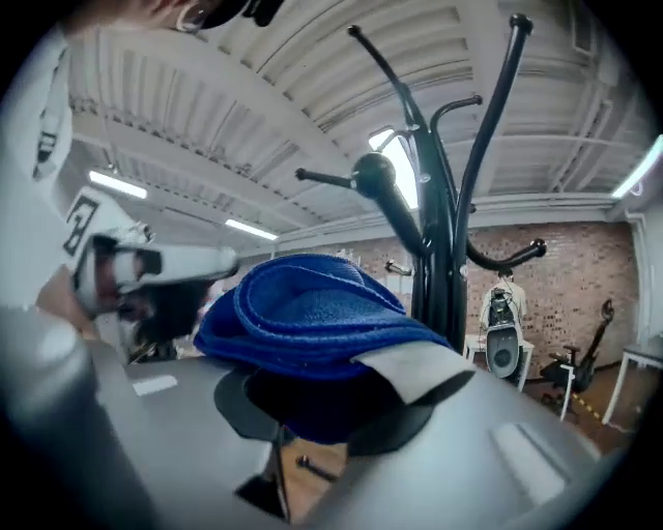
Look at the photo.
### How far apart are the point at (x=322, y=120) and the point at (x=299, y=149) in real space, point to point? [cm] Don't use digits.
Fifty centimetres.

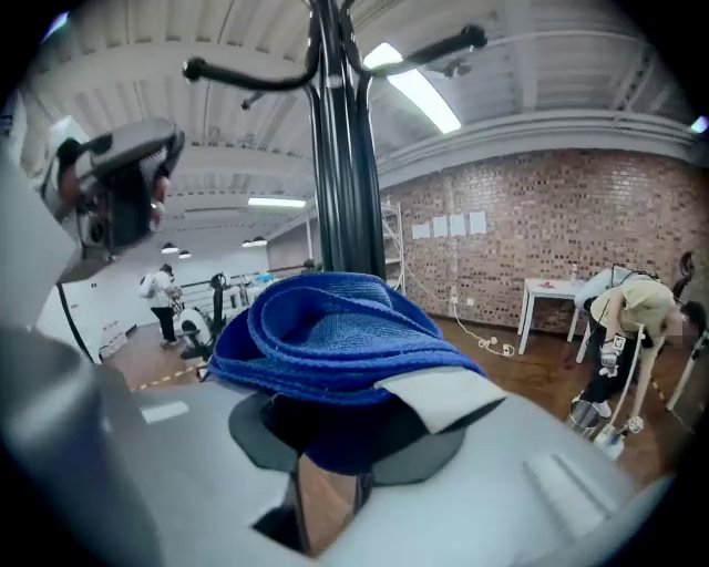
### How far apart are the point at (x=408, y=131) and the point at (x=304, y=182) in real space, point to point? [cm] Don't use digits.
Two hundred thirty-nine centimetres.

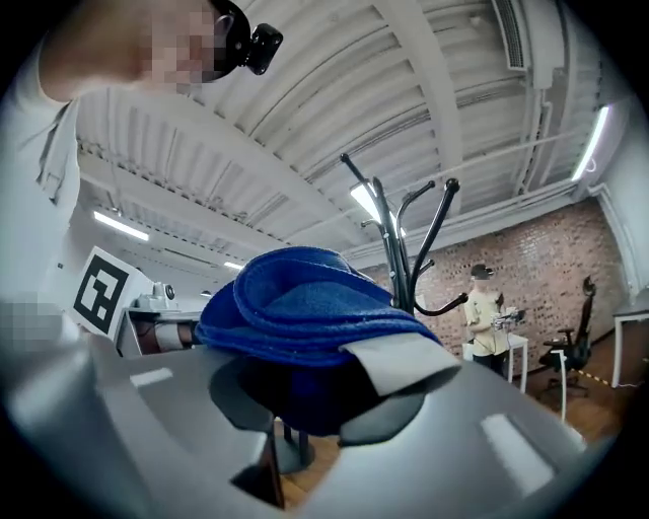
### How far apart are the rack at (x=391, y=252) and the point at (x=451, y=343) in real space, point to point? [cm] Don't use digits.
Two hundred forty-two centimetres.

